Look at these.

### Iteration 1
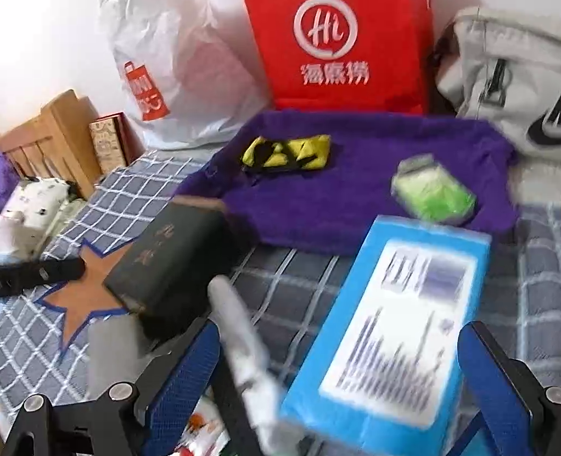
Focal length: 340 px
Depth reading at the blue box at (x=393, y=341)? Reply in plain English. Looks like 17.4 cm.
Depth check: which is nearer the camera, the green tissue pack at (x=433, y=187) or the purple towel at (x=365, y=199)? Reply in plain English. The green tissue pack is the nearer one.

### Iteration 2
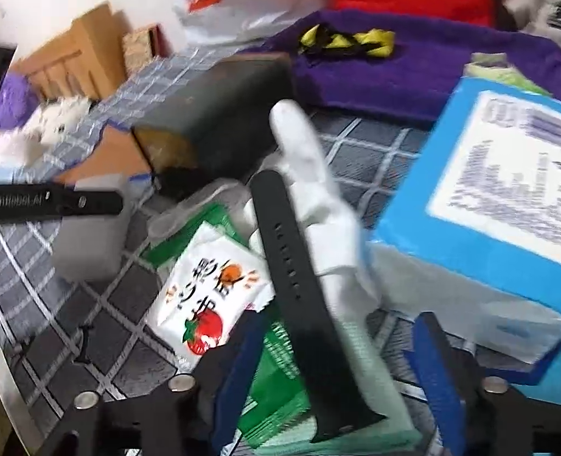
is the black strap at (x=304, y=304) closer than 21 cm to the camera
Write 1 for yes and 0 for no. 1
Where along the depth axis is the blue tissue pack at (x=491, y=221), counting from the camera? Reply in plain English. 11.4 cm.
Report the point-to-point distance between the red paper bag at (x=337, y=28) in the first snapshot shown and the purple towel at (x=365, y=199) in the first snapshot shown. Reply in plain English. approx 21.8 cm

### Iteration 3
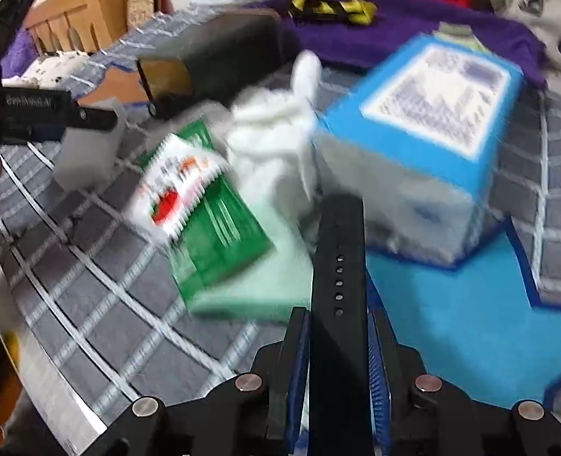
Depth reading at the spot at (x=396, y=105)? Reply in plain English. Estimated at 16.6 cm.
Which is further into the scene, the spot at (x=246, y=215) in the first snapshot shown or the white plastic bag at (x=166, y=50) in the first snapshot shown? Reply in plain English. Farther: the white plastic bag at (x=166, y=50) in the first snapshot shown
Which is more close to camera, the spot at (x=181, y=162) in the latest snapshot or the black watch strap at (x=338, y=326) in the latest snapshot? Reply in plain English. Pretty sure it's the black watch strap at (x=338, y=326) in the latest snapshot.

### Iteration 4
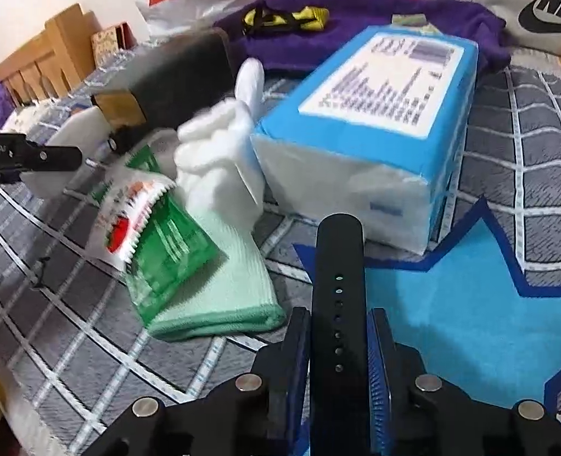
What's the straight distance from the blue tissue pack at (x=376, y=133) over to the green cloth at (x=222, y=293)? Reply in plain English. Around 9.8 cm, point to point.
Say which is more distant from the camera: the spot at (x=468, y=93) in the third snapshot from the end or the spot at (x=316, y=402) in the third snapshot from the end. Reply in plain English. The spot at (x=468, y=93) in the third snapshot from the end is the farther one.

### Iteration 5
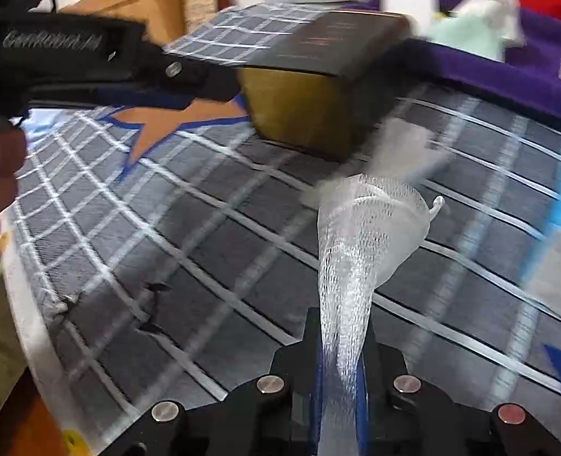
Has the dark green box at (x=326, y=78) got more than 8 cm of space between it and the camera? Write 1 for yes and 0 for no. 1
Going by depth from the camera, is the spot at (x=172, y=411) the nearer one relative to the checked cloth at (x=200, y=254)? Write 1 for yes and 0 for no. 1
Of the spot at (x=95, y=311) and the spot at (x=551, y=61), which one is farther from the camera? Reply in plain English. Farther: the spot at (x=551, y=61)
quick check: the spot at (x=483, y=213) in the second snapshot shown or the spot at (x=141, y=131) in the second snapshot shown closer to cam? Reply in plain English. That's the spot at (x=483, y=213) in the second snapshot shown.

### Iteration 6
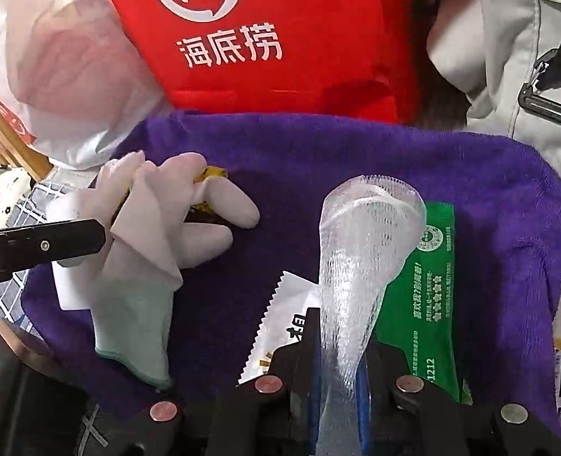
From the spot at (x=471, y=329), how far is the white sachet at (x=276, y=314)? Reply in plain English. It comes to 8.7 cm.
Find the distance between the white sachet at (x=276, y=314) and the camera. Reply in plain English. About 14.5 cm from the camera.
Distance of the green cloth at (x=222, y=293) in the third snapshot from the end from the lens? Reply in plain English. Around 15.1 cm.
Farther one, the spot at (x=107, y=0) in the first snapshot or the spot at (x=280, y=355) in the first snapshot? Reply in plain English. The spot at (x=107, y=0) in the first snapshot is the more distant one.
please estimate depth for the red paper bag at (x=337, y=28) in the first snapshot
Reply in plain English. I'd estimate 35.9 cm.
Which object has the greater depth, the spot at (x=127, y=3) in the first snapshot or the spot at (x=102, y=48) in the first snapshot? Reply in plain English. Farther: the spot at (x=102, y=48) in the first snapshot
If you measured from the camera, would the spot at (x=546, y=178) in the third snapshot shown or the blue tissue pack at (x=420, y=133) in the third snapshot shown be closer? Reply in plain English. The blue tissue pack at (x=420, y=133) in the third snapshot shown is closer to the camera.
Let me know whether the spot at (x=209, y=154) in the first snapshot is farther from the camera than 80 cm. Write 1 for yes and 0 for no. 0
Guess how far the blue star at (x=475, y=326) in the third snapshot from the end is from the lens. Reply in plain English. I'd say 12.4 cm.
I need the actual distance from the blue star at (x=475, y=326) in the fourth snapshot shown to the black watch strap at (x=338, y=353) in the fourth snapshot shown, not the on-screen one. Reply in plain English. My estimate is 6.7 cm.
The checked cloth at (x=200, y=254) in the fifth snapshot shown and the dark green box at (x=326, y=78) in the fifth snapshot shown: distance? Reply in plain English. ~11.7 cm
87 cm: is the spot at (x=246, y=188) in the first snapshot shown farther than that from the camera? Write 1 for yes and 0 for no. 0
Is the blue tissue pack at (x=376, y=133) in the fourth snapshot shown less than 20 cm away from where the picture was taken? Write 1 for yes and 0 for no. 1
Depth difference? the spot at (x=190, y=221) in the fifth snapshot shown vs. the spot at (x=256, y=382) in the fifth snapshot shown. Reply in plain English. 12.2 cm.
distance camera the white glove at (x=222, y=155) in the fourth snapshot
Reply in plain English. Roughly 16.7 cm.
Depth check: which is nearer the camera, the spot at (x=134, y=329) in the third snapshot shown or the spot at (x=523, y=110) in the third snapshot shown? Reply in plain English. The spot at (x=134, y=329) in the third snapshot shown is nearer.
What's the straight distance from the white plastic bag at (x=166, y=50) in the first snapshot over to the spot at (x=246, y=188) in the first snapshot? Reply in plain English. Roughly 22.6 cm.
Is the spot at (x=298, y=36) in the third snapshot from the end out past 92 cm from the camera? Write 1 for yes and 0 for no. 0
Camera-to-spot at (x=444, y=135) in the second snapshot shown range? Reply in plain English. Maybe 15.3 cm.
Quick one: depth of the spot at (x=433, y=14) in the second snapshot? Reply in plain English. 33.5 cm.
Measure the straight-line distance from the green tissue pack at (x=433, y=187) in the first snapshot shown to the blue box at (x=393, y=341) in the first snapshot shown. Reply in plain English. Looks like 18.0 cm.
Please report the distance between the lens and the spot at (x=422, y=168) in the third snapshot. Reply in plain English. About 13.9 cm from the camera.
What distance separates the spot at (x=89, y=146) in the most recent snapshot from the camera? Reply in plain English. The camera is 31.2 cm from the spot at (x=89, y=146) in the most recent snapshot.
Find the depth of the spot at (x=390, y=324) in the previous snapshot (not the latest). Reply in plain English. Depth: 13.8 cm.
